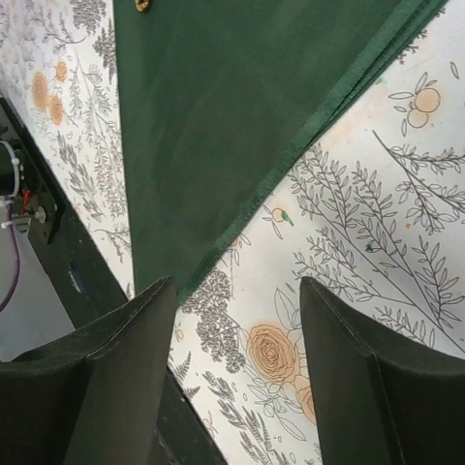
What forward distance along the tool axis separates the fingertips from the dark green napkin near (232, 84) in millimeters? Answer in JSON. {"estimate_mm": 130}
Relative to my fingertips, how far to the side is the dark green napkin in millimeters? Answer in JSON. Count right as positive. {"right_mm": -4}
